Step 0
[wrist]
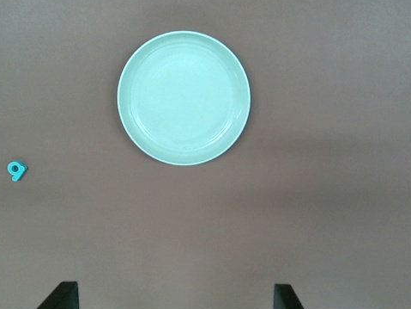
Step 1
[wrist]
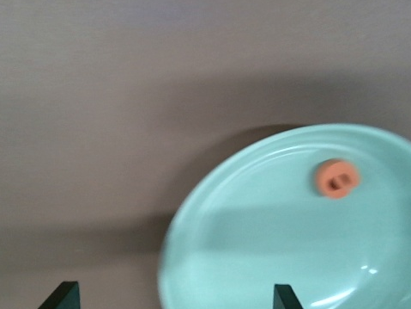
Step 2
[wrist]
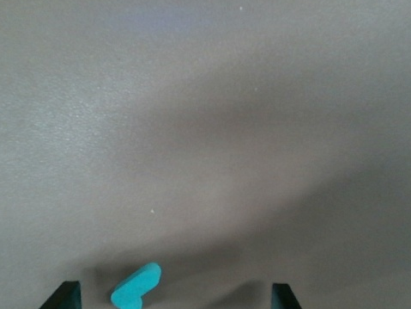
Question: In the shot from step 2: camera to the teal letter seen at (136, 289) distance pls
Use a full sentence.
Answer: From the lens, the teal letter seen at (136, 289) is about 15.0 cm away.

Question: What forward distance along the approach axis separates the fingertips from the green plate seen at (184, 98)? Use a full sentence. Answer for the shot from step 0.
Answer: Along the tool axis, the green plate seen at (184, 98) sits beyond the tool tip by 36.8 cm.

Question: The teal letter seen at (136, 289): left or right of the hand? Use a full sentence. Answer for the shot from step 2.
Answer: The teal letter seen at (136, 289) is positioned to the gripper's left.

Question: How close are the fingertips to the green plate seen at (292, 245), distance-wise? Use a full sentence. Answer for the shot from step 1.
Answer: The separation between the fingertips and the green plate seen at (292, 245) measures 10.3 cm.

